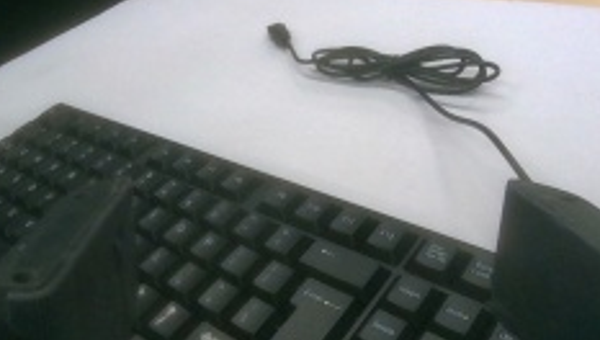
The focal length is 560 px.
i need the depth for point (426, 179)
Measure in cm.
29.6 centimeters

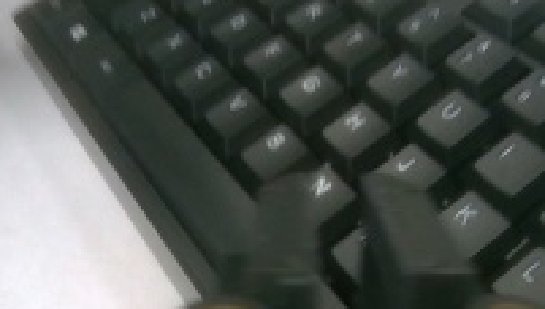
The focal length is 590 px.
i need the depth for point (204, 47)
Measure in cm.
19.0 centimeters

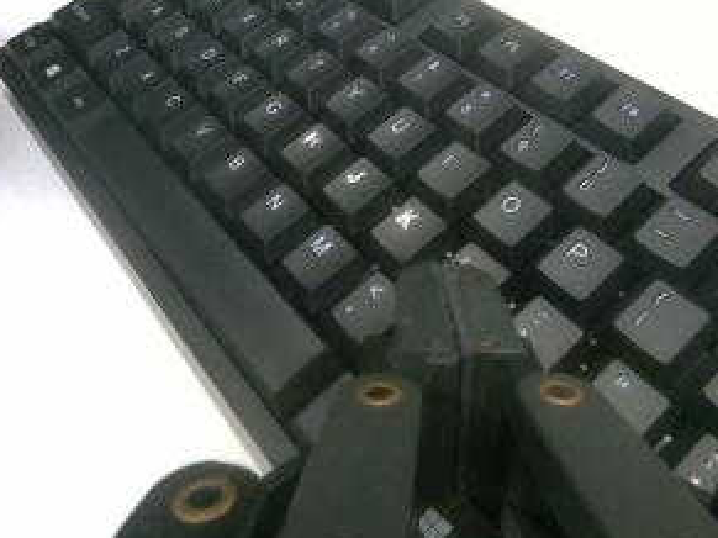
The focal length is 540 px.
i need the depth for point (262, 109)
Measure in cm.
15.2 centimeters

